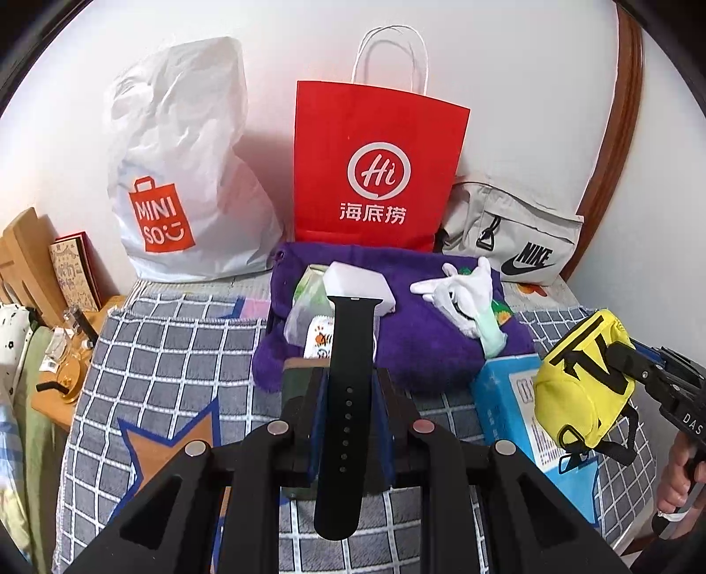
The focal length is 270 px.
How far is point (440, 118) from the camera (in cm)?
27.7
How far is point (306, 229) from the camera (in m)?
0.396
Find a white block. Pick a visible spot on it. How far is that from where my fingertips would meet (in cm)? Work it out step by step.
Where the fingertips would meet: pixel (348, 377), depth ≈ 13.1 cm
White block: pixel (360, 287), depth ≈ 30.8 cm
Forward = object depth − fingertip depth = 30.8 − 13.1 = 17.7 cm
Right of the fingertips ≈ 1.3 cm
Down from the fingertips ≈ -5.7 cm
Straight-line distance = √(forward² + right² + down²) = √(17.7² + 1.3² + (-5.7)²) = 18.6 cm
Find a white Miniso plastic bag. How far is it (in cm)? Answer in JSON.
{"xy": [185, 177], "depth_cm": 22.5}
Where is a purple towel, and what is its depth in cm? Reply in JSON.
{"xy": [424, 336], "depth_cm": 34.2}
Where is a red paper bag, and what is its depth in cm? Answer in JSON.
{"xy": [375, 168], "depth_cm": 32.6}
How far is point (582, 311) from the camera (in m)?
0.434
